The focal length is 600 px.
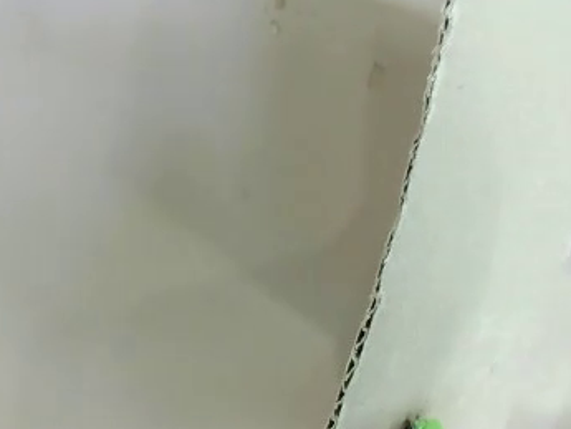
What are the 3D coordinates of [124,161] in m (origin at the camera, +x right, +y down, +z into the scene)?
(-0.073, -0.025, 0.266)

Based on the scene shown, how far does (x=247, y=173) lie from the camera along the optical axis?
280 millimetres

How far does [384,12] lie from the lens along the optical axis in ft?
0.92

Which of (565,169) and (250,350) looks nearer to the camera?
(565,169)

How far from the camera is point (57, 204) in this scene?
263mm

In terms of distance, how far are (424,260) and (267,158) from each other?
16.5 centimetres

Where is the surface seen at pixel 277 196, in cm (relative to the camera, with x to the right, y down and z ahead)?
(-0.4, -0.9, 28.4)

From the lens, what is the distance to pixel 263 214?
285 mm

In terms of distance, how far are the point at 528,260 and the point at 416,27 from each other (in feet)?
0.53

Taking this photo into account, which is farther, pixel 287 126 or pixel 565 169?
pixel 287 126

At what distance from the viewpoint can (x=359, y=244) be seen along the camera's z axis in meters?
0.30

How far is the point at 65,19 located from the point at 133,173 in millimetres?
78

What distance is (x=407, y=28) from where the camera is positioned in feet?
0.93

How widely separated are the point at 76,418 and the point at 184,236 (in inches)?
4.38

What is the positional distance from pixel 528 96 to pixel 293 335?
19.2cm

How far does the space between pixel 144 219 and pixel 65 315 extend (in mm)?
62

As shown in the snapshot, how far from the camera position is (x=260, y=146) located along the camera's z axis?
0.28 metres

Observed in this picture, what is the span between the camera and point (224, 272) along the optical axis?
11.24 inches

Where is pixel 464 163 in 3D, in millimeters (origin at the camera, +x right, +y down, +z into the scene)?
(38, -11, 125)

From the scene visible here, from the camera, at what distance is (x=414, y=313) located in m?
0.13
